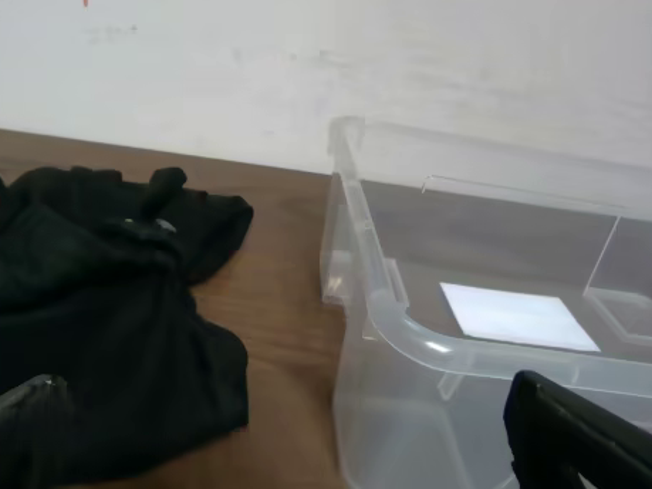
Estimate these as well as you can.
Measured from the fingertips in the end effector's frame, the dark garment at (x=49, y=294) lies 13.2 centimeters left, 7.7 centimeters down and 15.3 centimeters forward.
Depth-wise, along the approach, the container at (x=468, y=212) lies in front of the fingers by 32.5 centimeters.
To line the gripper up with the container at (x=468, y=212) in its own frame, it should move 17.8 centimeters right and 9.9 centimeters down.
